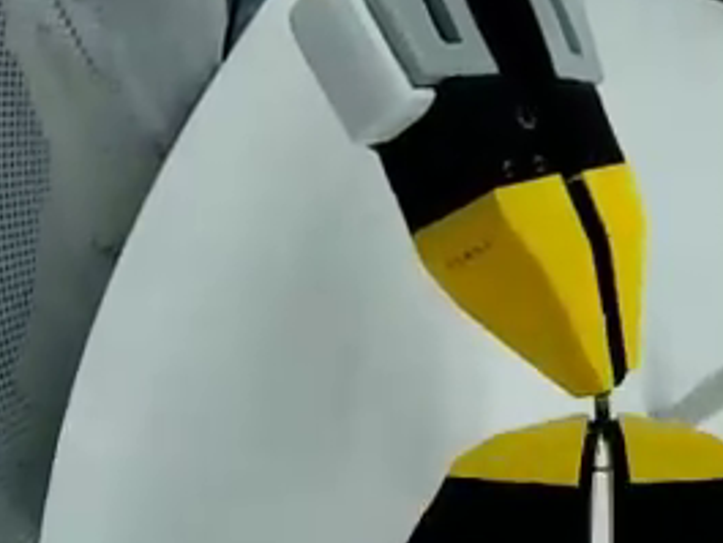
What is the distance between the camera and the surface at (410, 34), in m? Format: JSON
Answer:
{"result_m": 0.095}
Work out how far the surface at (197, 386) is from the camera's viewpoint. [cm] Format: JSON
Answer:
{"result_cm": 22.3}
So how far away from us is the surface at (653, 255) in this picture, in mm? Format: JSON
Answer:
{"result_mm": 272}
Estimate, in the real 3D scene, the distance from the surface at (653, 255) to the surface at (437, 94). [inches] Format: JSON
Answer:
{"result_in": 8.8}
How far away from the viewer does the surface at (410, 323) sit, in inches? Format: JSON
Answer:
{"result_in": 9.6}
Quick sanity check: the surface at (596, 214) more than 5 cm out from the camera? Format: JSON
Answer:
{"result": true}
